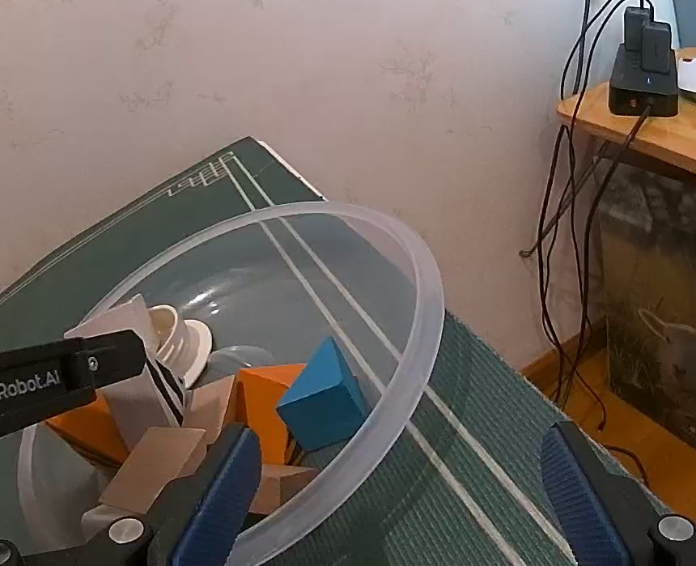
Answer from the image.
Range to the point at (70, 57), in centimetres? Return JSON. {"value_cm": 47.1}
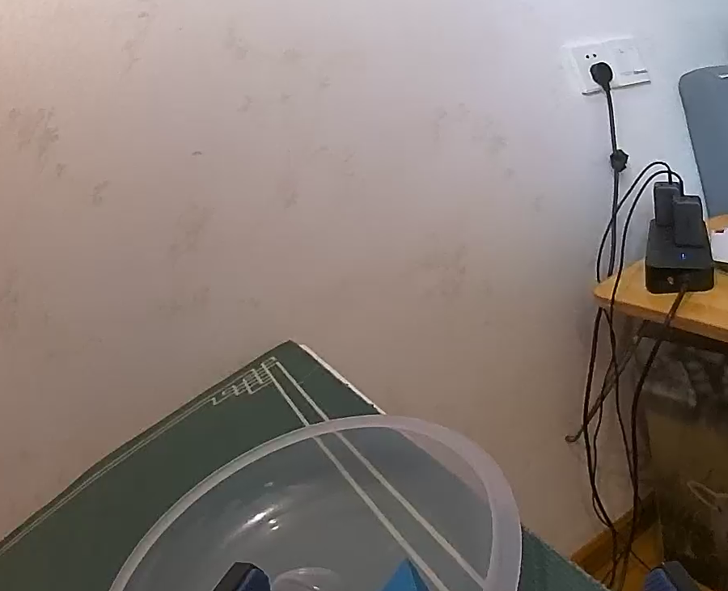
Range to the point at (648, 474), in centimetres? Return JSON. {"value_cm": 72.2}
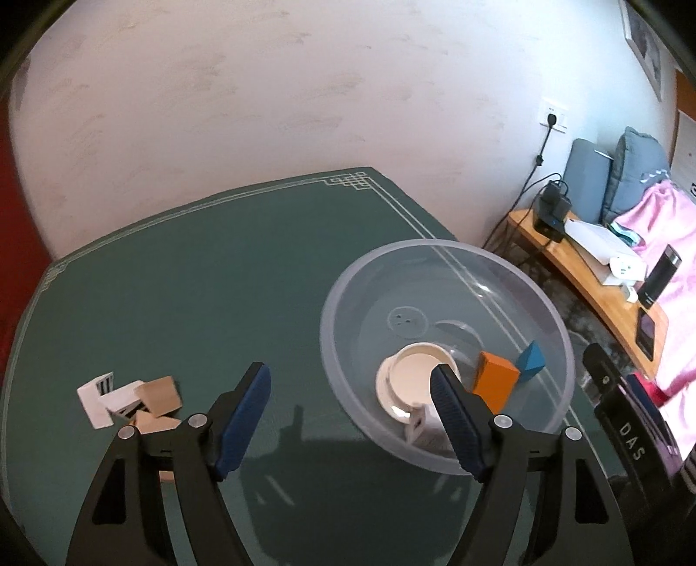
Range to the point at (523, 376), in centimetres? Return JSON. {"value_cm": 17.8}
